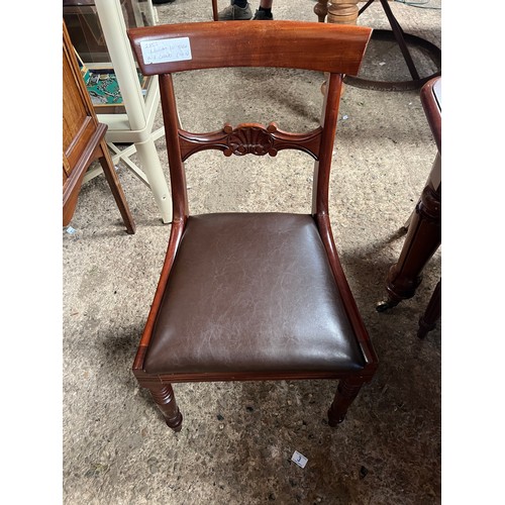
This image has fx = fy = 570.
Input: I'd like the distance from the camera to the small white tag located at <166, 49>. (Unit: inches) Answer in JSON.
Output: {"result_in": 43.9}
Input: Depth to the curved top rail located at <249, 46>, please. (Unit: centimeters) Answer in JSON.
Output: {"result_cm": 112.2}
